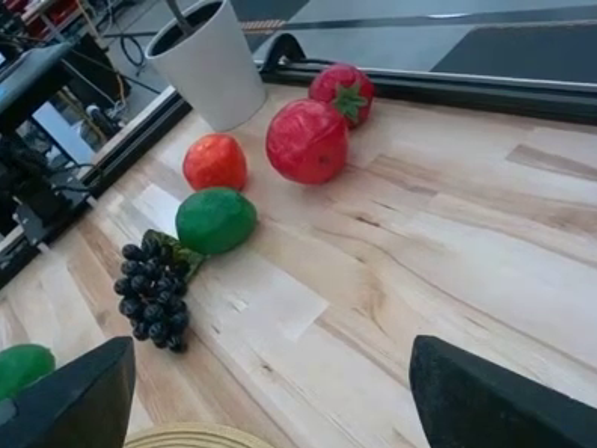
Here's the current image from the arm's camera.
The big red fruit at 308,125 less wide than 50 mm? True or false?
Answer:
false
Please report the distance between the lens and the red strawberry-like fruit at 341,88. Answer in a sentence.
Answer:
The red strawberry-like fruit at 341,88 lies at roughly 495 mm from the camera.
